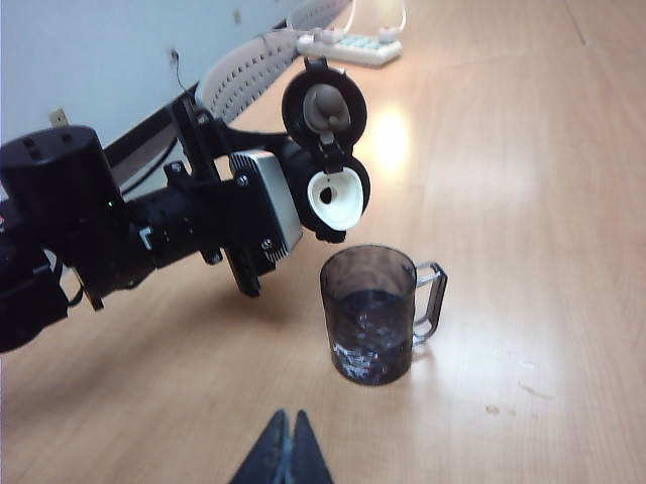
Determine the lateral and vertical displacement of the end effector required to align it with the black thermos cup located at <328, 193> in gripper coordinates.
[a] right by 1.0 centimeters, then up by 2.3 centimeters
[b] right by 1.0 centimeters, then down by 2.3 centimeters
b
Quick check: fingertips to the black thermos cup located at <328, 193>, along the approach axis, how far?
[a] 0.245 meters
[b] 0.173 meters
a
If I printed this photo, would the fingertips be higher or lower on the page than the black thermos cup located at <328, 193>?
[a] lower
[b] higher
a
